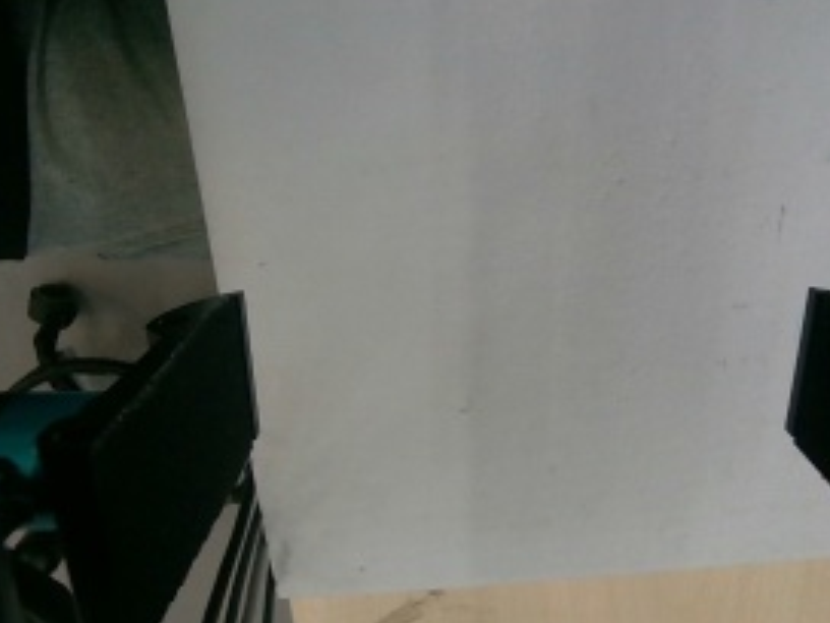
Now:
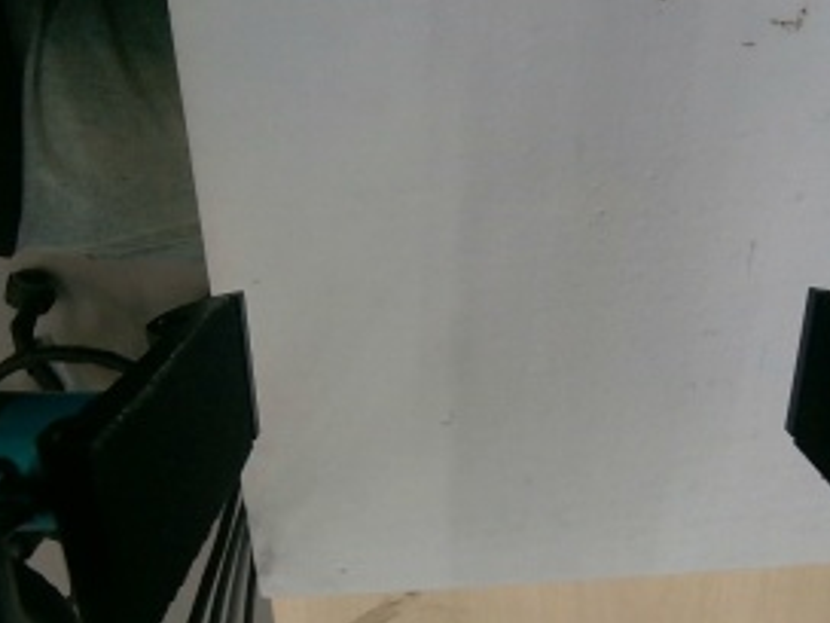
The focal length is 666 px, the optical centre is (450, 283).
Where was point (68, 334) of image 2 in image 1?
[90, 347]
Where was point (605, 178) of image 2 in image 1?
[623, 144]
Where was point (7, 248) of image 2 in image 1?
[19, 251]
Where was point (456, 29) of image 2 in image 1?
out of view
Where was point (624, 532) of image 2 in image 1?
[656, 523]
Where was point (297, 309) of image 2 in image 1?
[306, 294]
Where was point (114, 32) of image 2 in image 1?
[117, 24]
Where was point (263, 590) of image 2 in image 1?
[281, 591]
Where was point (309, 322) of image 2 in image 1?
[319, 306]
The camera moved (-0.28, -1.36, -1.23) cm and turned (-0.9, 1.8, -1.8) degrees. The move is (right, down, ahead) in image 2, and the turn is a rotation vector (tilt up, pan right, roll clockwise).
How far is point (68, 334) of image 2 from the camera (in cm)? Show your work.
In image 1: (90, 347)
Lens distortion: small
Corrected for the turn = (90, 347) rotated by (0.9, -1.8, 1.8) degrees = (61, 326)
Parallax in y = 326 - 334 = -8 px, too small to triangulate
Depth by eye ~ 106.6 cm
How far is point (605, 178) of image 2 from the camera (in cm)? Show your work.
In image 1: (623, 144)
Lens distortion: small
Corrected for the turn = (623, 144) rotated by (0.9, -1.8, 1.8) degrees = (606, 139)
Parallax in y = 139 - 178 = -39 px
Pixels from centre = 139 - 283 = -144 px
Depth = (focal length * move down - pixels from centre * move ahead) / parallax = (666 * (-1.36) - (-144) * (-1.23)) / (-39) = (-905.76 - 177.12) / (-39) = -1082.88 / (-39) = 27.8 cm
